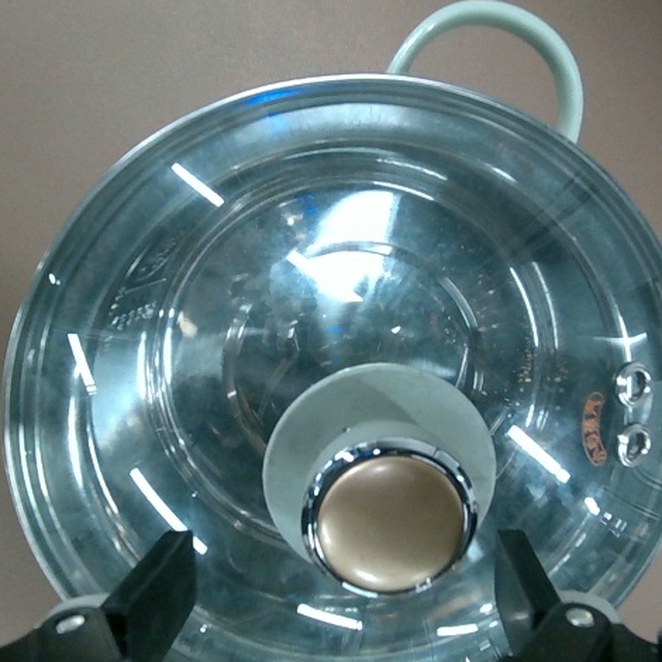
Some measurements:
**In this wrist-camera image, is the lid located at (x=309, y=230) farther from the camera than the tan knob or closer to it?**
farther

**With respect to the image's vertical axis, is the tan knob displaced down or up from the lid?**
down

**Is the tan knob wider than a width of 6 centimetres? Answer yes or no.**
No.

